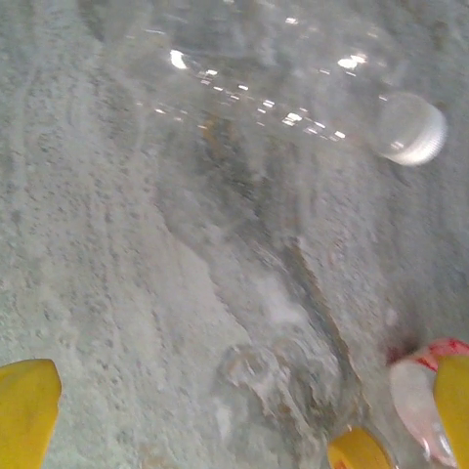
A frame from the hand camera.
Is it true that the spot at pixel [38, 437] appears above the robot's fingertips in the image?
No.

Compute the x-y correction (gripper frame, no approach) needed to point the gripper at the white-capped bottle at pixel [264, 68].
Right 0.9 centimetres, up 6.5 centimetres.

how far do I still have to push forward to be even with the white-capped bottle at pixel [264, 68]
Approx. 12.2 centimetres.

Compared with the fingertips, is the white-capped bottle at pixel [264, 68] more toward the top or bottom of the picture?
Top.

